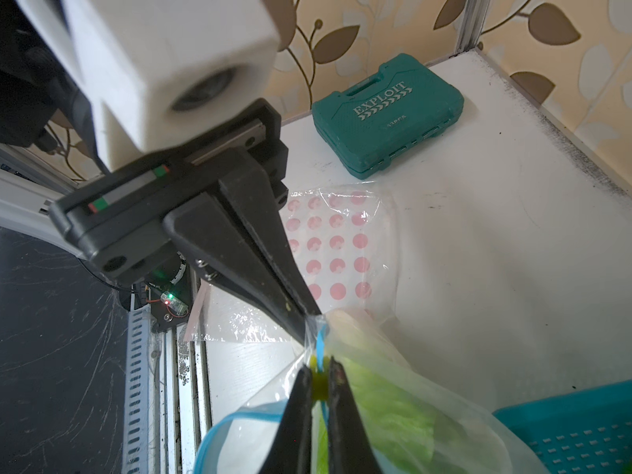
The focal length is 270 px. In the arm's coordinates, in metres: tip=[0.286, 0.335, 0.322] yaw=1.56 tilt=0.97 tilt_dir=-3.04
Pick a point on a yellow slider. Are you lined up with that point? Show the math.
Yellow slider: at (318, 383)
Going straight down, the gripper lands at: (352, 387)
Error right in the picture ≈ 0.002 m
Error up in the picture ≈ 0.000 m
Picture right, in the arm's axes = (cos(yaw), sin(yaw)) = (cos(1.56), sin(1.56)) = (0.011, 1.000)
Picture up, in the arm's axes = (-sin(yaw), cos(yaw)) = (-1.000, 0.011)
Move = error right × picture right + error up × picture up = 0.002 × (0.011, 1.000) + 0.000 × (-1.000, 0.011) = (0.000, 0.002) m
Target = tip + move = (0.286, 0.335) + (0.000, 0.002) = (0.286, 0.337) m
Length of the move = √(0.000² + 0.002²) = 0.002 m
Lined up (within 0.02 m)? 0.002 < 0.02, so yes
